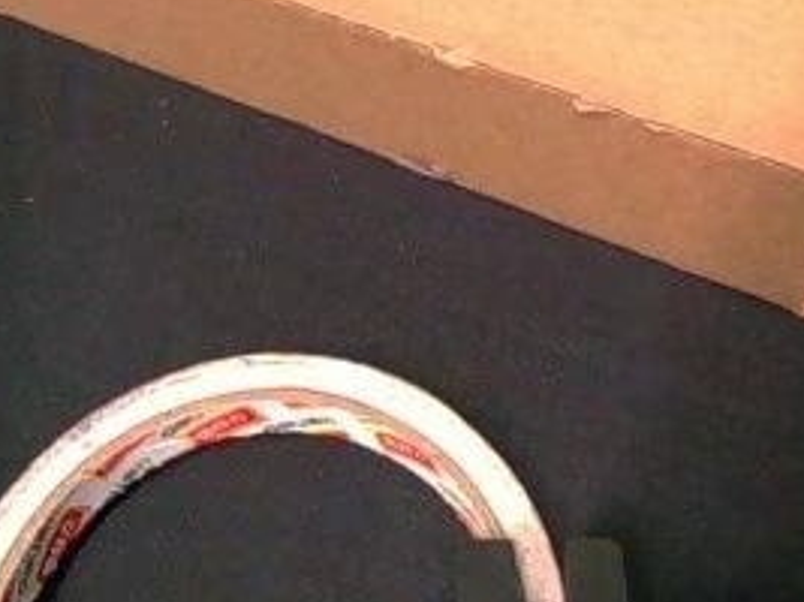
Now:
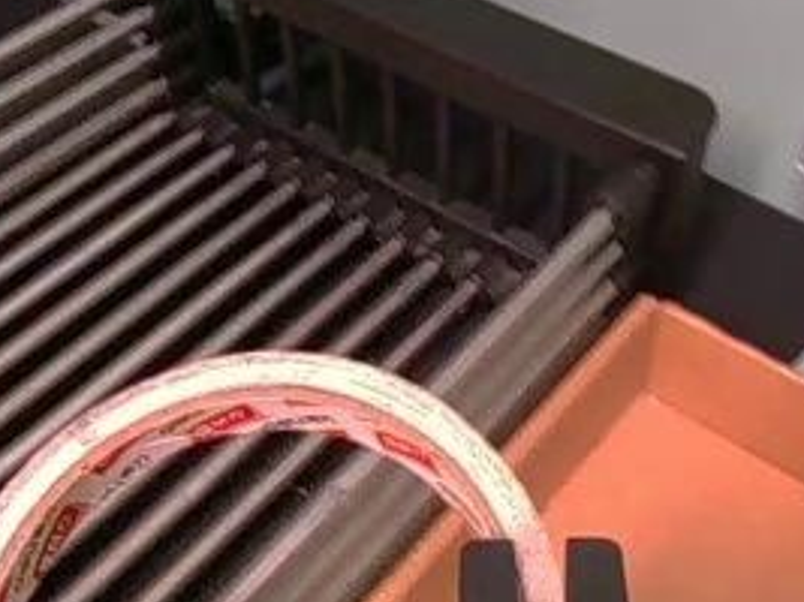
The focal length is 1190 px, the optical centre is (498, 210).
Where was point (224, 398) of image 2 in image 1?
moved
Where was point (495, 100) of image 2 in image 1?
out of view
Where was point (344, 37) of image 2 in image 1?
out of view
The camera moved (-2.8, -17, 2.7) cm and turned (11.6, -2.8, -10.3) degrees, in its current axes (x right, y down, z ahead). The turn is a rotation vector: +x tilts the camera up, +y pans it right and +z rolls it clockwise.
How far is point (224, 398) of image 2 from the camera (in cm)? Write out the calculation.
Same point in image 1: it moved, so can't triangulate
Depth ~ 19.2 cm
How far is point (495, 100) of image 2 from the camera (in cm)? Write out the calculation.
Same point in image 1: out of view, so can't triangulate
Depth ~ 35.1 cm
